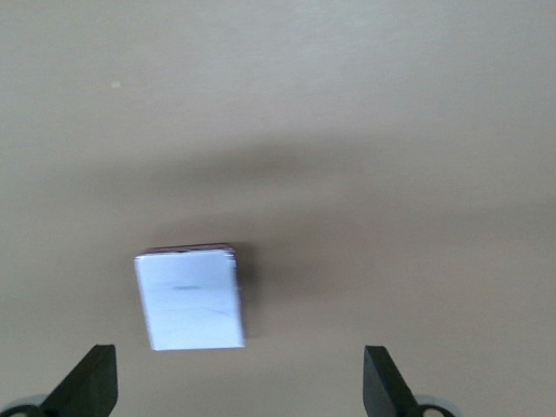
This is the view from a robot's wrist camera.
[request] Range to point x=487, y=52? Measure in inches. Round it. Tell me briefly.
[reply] The range from the camera to point x=487, y=52 is 11 inches.
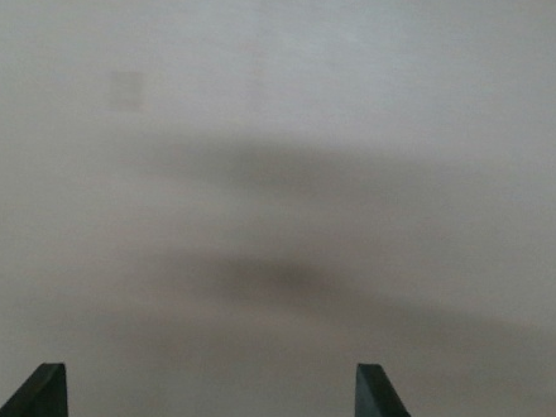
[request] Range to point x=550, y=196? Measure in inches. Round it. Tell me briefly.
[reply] The range from the camera to point x=550, y=196 is 14 inches.
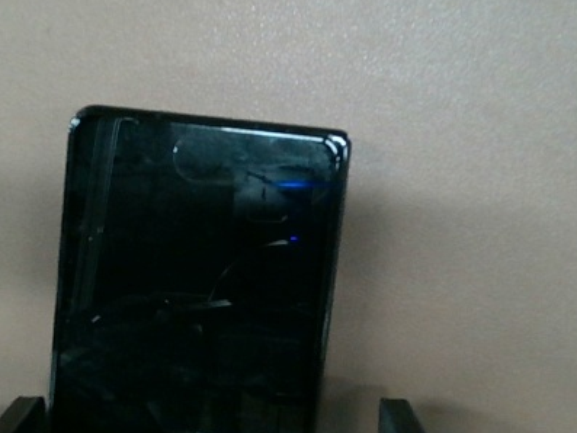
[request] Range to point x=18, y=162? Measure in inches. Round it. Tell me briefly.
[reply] The range from the camera to point x=18, y=162 is 6 inches.
